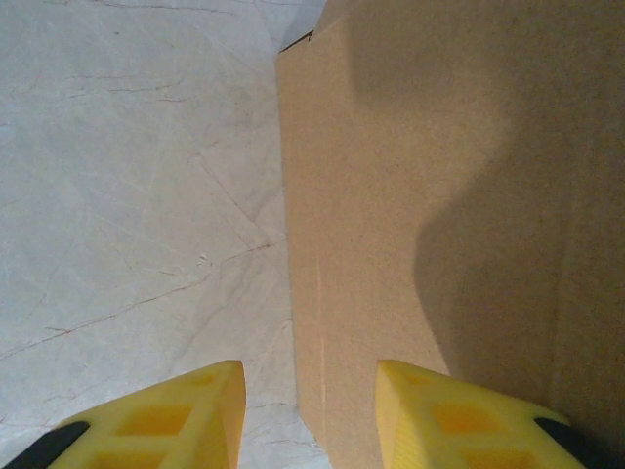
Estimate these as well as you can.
Along the gripper's pointing direction, how far is the fingertip plane from the brown cardboard box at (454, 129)?
Answer:
0.016 m
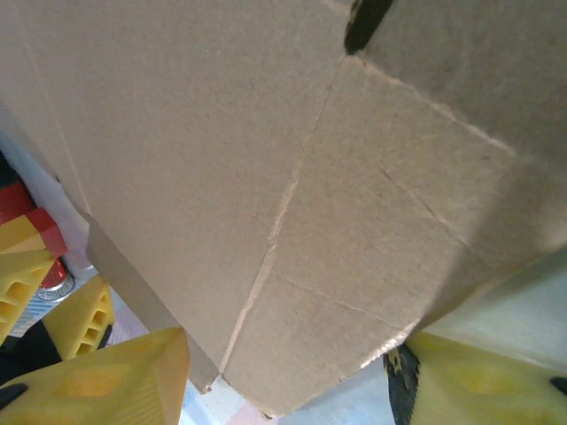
Along the gripper's pointing direction, how far is the fingertip plane from the brown cardboard box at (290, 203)?
Answer:
0.007 m
